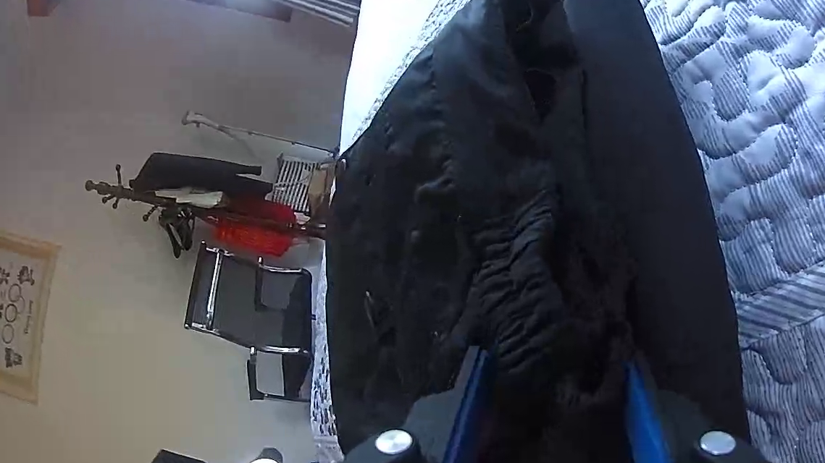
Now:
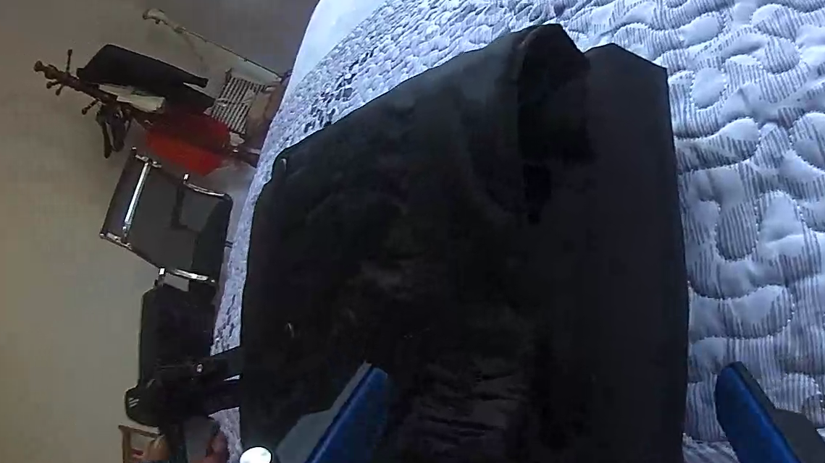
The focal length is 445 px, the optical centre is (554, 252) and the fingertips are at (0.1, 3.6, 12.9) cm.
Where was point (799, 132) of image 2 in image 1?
[754, 0]
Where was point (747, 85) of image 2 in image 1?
out of view
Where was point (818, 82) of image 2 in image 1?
out of view
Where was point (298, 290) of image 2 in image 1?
[368, 258]
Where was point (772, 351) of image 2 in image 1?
[790, 183]
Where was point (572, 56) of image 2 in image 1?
out of view
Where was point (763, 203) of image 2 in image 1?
[744, 65]
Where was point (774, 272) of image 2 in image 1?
[769, 114]
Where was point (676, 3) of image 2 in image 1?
out of view
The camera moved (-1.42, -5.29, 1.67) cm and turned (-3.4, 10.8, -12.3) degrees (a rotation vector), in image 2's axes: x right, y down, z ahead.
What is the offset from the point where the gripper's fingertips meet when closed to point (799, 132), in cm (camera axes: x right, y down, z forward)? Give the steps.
In image 1: (754, 0)
Lens distortion: too large to triangulate
Depth by eye ~ 14.1 cm
Right of the camera ~ 8.9 cm
Down from the camera ~ -4.4 cm
From the fingertips = (right, down, depth) - fingertips = (8.9, -4.4, 14.1) - (0.1, 3.6, 12.9) = (8.8, -8.0, 1.2) cm
Between the fingers? no
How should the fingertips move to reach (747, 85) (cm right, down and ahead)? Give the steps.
In image 1: out of view, so can't triangulate
Depth by eye ~ 15.7 cm
Right of the camera ~ 7.7 cm
Down from the camera ~ -6.7 cm
From the fingertips = (right, down, depth) - fingertips = (7.7, -6.7, 15.7) - (0.1, 3.6, 12.9) = (7.6, -10.3, 2.8) cm
Between the fingers? no
